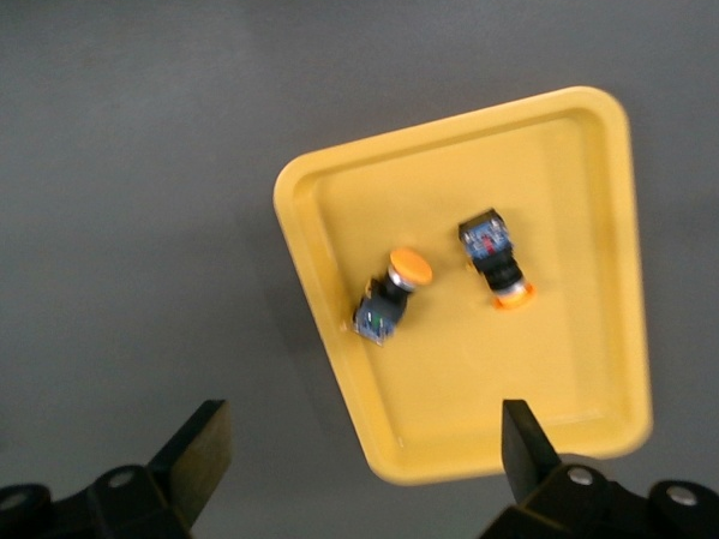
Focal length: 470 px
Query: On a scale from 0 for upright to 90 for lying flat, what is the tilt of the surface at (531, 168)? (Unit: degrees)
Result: 89 degrees
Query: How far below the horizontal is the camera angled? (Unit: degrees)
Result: 65 degrees
